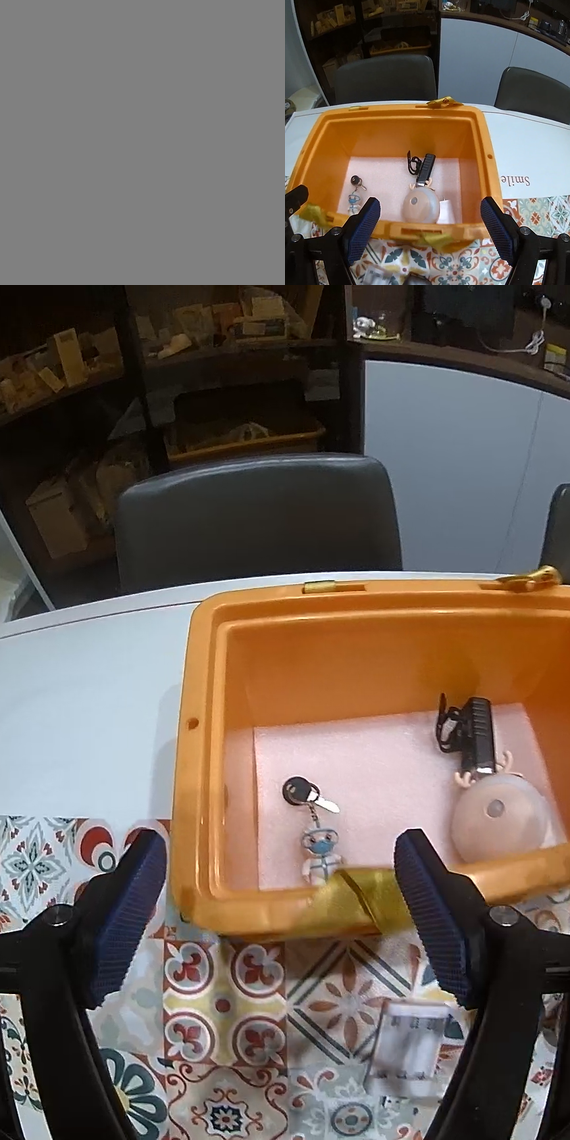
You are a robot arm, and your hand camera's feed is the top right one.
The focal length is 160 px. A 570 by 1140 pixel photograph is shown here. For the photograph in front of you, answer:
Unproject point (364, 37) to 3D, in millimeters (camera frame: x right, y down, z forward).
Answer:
(-548, -938, 1053)

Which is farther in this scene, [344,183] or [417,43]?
[417,43]

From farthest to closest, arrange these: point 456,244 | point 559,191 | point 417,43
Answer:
point 417,43
point 559,191
point 456,244

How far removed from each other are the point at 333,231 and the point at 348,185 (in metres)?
0.266

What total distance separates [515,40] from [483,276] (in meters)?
0.944

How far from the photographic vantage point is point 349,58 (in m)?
0.868

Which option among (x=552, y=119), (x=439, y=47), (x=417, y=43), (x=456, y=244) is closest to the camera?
(x=456, y=244)

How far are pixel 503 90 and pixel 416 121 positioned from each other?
1.124ft

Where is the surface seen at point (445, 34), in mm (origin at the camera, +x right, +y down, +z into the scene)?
(82, -521, 607)

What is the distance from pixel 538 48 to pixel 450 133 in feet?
2.736

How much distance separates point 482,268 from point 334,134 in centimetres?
38.6

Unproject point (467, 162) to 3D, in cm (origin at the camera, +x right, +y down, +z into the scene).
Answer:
(6.7, 3.4, 25.5)

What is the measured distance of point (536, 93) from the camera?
42.5 centimetres

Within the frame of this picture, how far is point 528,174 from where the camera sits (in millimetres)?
323

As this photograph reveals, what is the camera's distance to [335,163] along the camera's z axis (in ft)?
0.917

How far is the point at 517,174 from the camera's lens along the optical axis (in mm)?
324

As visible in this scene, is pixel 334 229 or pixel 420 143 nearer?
pixel 334 229

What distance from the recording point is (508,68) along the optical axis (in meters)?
0.402

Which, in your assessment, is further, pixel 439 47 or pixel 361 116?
pixel 439 47

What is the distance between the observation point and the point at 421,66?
473 mm

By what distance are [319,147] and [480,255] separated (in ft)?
1.160

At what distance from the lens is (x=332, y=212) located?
14.3 cm

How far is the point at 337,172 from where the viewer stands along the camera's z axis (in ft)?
0.935
